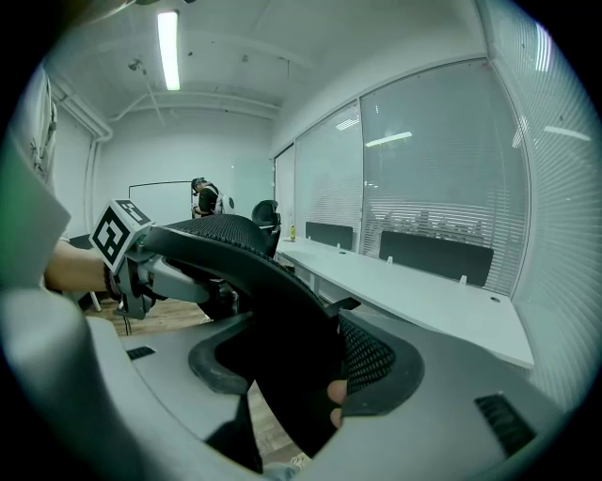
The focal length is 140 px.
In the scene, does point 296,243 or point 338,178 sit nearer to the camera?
point 338,178

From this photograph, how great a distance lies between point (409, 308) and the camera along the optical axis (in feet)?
1.573

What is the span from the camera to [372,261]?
1100mm

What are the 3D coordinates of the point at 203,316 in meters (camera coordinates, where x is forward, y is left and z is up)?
(1.343, 1.161, -0.885)

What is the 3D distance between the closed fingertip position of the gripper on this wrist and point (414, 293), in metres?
0.782

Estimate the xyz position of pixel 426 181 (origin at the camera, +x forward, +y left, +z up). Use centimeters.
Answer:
(76.5, -86.4, 41.3)

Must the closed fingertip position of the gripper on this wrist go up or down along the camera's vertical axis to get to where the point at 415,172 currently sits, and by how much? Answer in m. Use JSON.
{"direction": "up", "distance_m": 0.554}

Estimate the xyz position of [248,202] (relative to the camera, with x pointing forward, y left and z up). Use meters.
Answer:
(2.886, 1.167, 0.822)

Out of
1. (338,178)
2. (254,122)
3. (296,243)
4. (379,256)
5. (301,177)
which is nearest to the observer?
(379,256)

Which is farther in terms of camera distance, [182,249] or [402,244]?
[402,244]

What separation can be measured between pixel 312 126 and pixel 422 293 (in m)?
2.194

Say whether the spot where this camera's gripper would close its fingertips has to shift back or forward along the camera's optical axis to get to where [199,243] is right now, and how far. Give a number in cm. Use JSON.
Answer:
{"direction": "back", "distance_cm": 3.9}

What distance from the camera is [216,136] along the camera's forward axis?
7.556 feet

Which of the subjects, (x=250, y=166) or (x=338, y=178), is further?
(x=250, y=166)

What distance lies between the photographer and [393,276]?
0.804m

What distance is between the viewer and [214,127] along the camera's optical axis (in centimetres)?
223.1

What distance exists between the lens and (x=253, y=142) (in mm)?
2682

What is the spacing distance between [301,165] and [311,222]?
910 mm

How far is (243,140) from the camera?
2.576 metres

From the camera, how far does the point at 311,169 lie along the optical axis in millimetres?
1825

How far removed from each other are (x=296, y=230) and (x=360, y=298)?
1.758 metres

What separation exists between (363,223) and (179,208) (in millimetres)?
2810

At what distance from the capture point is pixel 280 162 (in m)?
2.640

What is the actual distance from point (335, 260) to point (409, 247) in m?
0.583

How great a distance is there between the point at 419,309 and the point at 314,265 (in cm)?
69.9

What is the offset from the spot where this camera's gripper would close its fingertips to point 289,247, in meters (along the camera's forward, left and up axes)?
(1.445, 0.145, -0.024)

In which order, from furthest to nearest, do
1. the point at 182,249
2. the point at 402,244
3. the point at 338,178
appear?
the point at 338,178 > the point at 402,244 > the point at 182,249
